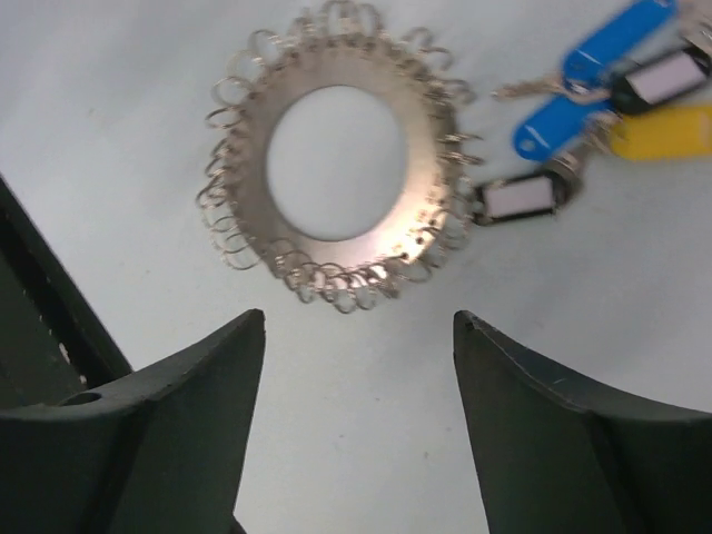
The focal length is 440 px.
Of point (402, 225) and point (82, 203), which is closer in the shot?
point (402, 225)

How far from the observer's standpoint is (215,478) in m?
0.099

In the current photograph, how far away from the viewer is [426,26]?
0.735ft

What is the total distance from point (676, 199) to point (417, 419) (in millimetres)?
166

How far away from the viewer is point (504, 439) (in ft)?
0.314

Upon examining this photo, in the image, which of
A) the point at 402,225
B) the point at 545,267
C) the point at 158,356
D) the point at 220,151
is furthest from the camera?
the point at 158,356

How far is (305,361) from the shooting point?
0.844ft

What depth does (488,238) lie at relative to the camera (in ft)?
0.725

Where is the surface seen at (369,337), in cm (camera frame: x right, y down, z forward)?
(0.5, 3.8, 24.4)

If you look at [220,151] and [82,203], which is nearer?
[220,151]

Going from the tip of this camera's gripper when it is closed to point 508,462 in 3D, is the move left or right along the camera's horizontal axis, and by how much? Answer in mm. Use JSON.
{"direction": "right", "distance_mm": 33}

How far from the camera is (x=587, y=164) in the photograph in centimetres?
20.5

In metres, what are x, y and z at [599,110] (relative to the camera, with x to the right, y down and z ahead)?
(0.109, -0.073, 0.196)

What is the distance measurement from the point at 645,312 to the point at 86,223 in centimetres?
34.7

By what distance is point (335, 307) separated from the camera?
24.9 cm

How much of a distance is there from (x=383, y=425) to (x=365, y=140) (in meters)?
0.159

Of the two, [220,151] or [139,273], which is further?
[139,273]

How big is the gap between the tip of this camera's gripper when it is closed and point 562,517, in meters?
0.088

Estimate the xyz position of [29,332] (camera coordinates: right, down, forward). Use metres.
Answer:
(-0.251, 0.047, 0.326)

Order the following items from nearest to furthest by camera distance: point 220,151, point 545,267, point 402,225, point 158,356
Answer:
1. point 545,267
2. point 402,225
3. point 220,151
4. point 158,356

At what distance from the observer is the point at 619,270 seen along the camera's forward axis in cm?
20.4

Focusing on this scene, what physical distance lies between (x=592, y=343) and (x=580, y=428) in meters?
0.168

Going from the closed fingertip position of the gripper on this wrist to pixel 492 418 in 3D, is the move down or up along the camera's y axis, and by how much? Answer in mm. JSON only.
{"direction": "down", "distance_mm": 19}

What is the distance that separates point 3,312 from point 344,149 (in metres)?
0.299

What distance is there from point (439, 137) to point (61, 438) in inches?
8.29

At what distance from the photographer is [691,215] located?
0.194m

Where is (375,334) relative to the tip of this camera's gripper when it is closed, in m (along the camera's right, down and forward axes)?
(0.009, 0.019, 0.093)
